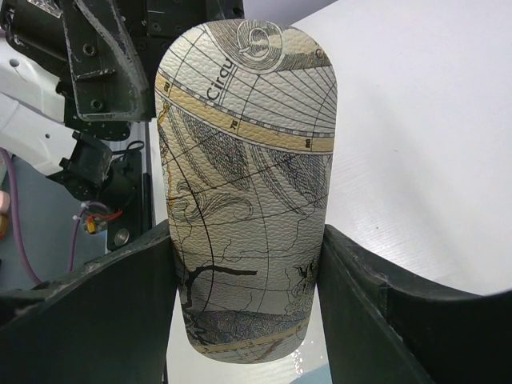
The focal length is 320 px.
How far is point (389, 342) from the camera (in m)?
0.066
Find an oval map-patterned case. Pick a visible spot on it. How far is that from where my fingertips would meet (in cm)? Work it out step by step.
Where the fingertips would meet: pixel (248, 229), depth ≈ 14.9 cm
Oval map-patterned case: pixel (246, 87), depth ≈ 9.7 cm
Forward = object depth − fingertip depth = 9.7 − 14.9 = -5.2 cm
Right of the fingertips ≈ 0.0 cm
Down from the fingertips ≈ -5.0 cm
Distance = √(forward² + right² + down²) = √((-5.2)² + 0.0² + (-5.0)²) = 7.2 cm
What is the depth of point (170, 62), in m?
0.098
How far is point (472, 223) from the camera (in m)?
0.347
